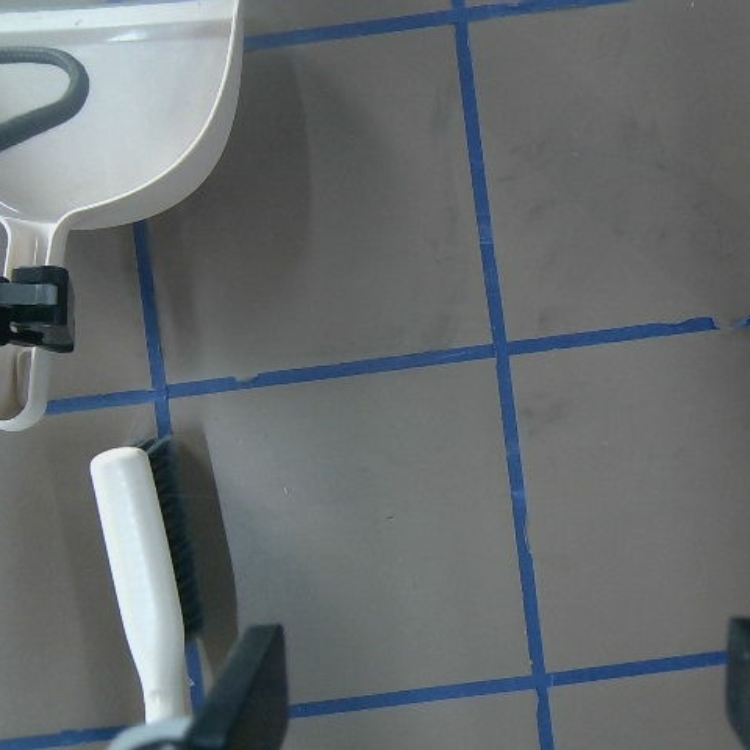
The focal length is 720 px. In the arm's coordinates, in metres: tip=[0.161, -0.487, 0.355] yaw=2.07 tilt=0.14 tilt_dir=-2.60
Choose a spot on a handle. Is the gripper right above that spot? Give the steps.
Handle: pixel (130, 516)
Going straight down, the gripper lands at: (472, 480)
Gap right in the picture: about -0.220 m
Gap up in the picture: about -0.012 m
Picture right, in the arm's axes = (cos(yaw), sin(yaw)) = (cos(2.07), sin(2.07)) = (-0.479, 0.878)
Picture up, in the arm's axes = (-sin(yaw), cos(yaw)) = (-0.878, -0.479)
Move = gap right * picture right + gap up * picture up = -0.220 * (-0.479, 0.878) + (-0.012) * (-0.878, -0.479) = (0.116, -0.187) m
Target = tip + move = (0.161, -0.487) + (0.116, -0.187) = (0.277, -0.674) m
Length of the move = sqrt(0.116^2 + (-0.187)^2) = 0.220 m
Lined up (within 0.02 m)? 0.220 >= 0.02, so no
